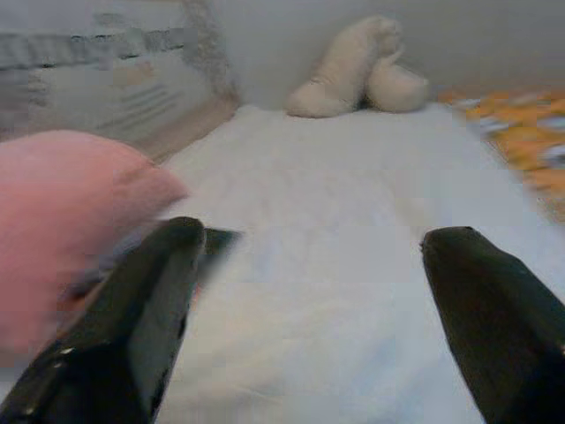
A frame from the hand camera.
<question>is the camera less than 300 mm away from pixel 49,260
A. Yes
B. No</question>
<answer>B.</answer>
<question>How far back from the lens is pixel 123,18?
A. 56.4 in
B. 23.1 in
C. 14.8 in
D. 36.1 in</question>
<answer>D.</answer>
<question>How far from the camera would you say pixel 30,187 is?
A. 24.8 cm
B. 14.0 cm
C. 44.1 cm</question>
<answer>C.</answer>
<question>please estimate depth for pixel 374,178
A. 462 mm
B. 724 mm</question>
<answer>B.</answer>
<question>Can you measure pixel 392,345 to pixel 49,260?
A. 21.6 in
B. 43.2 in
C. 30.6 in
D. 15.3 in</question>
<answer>D.</answer>
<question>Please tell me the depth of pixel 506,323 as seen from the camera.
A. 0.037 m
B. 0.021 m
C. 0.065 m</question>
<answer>C.</answer>
